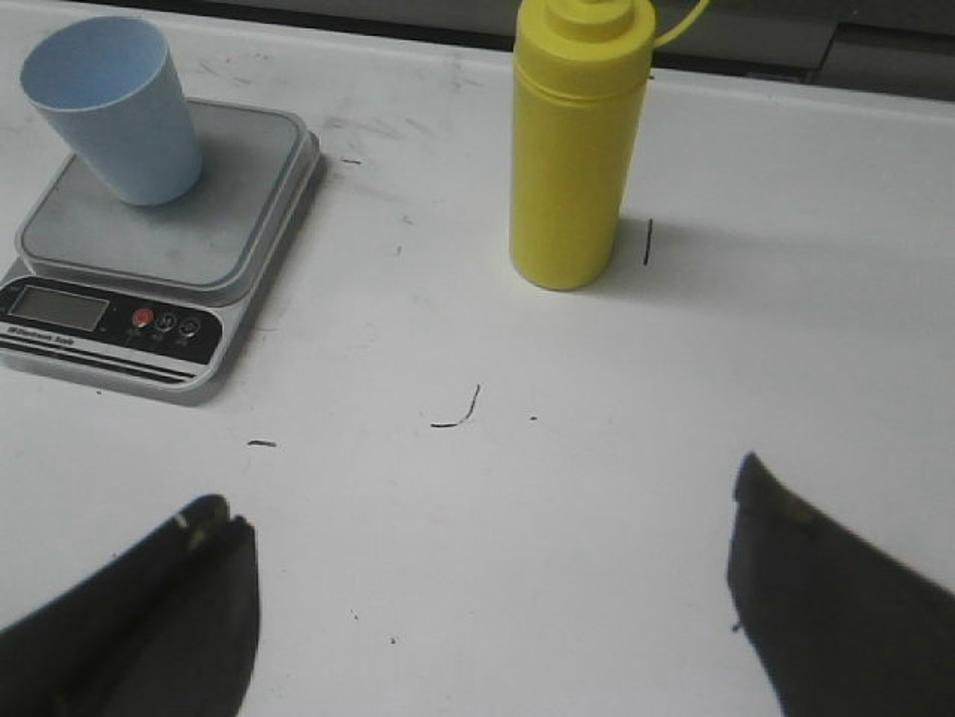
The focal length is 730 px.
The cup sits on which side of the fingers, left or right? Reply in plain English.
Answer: I'd say left.
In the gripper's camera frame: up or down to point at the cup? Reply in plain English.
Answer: Shift up, then it points at the cup.
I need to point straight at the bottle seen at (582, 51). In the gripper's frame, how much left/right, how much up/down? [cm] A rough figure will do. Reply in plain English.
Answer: It's 4 centimeters to the right and 8 centimeters up in the gripper's frame.
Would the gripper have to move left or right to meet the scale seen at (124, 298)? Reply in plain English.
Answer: My answer: left.
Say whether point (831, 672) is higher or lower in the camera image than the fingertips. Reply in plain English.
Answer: In the camera image, point (831, 672) appears lower than the fingertips.
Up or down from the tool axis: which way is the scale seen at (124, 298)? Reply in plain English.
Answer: In the gripper's own frame, the vertical direction toward the scale seen at (124, 298) is down.
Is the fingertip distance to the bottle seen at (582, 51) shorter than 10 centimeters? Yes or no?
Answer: no
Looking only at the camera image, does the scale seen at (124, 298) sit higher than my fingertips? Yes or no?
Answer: Yes.
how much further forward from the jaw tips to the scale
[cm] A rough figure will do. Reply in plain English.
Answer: About 31 centimeters along the axis.
